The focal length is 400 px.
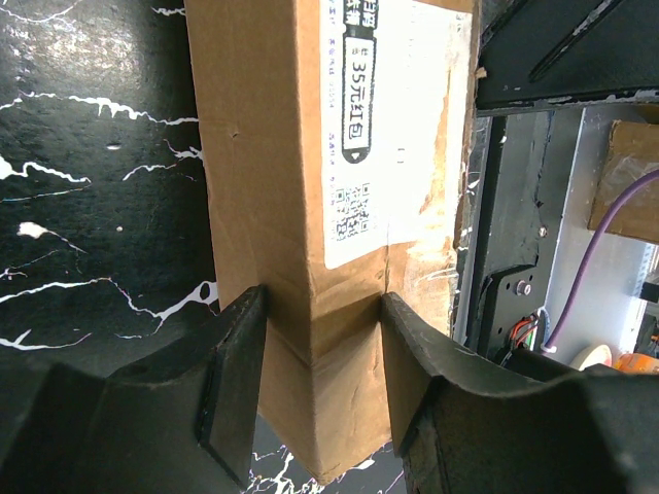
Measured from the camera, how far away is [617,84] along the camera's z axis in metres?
0.130

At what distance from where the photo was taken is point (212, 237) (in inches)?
6.44

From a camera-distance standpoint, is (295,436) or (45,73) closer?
(45,73)

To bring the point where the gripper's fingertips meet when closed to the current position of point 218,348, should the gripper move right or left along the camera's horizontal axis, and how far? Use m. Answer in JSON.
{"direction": "left", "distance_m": 0.023}

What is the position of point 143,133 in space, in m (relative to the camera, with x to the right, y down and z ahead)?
(-0.067, -0.042, 0.143)

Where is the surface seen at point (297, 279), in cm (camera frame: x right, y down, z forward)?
(-1.0, 0.9, 11.9)

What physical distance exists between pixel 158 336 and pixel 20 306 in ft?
0.160

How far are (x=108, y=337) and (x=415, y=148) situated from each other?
0.133 meters

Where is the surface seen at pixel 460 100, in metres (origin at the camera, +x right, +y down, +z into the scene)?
(0.045, -0.052, 0.137)

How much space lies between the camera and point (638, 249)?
558 millimetres

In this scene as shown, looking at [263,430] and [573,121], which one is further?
[573,121]

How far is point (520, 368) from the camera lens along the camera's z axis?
1.090 feet

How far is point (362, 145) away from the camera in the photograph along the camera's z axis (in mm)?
117

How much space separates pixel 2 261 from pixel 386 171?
126 millimetres

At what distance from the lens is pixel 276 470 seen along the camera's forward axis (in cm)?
22.7

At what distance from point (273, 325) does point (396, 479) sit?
0.242 m

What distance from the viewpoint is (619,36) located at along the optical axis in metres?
0.126

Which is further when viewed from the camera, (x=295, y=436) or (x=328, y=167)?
(x=295, y=436)

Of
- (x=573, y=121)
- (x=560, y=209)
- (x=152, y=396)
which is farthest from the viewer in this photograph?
(x=560, y=209)

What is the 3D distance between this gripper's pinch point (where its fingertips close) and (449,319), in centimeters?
5.5

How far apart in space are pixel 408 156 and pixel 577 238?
14.45 inches

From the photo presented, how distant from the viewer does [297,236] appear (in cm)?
11.4

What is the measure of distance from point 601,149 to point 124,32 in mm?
436

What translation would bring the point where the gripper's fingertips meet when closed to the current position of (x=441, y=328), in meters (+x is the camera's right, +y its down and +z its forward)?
(0.047, 0.013, 0.016)

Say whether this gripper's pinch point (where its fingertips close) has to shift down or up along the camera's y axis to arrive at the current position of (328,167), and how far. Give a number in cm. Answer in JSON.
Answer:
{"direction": "up", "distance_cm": 4.2}

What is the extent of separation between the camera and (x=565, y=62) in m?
0.136

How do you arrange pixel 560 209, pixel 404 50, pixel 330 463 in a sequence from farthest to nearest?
pixel 560 209, pixel 330 463, pixel 404 50
